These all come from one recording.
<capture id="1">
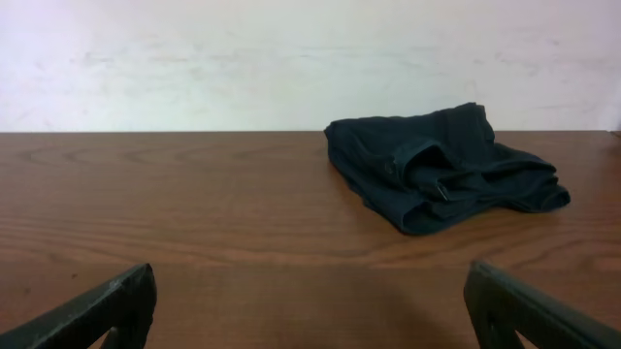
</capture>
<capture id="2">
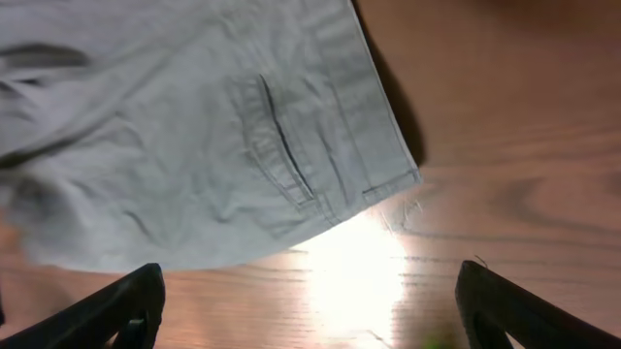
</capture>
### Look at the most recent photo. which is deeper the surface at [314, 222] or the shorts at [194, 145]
the shorts at [194, 145]

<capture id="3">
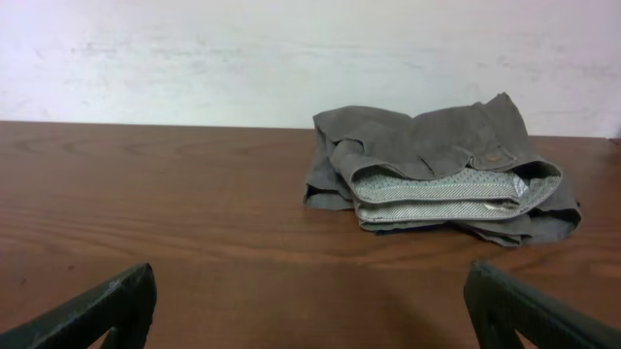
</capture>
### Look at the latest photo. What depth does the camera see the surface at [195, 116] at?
approx. 61.9 centimetres

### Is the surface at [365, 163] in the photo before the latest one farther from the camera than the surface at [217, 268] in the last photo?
no

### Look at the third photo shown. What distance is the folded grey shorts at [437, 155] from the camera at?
approx. 37.2 centimetres

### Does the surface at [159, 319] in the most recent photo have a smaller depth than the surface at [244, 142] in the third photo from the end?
yes

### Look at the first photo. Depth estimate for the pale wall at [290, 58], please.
approx. 55.5 centimetres

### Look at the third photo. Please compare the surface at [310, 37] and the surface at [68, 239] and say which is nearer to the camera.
the surface at [68, 239]

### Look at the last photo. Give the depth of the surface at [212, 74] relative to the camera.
approx. 57.5 centimetres

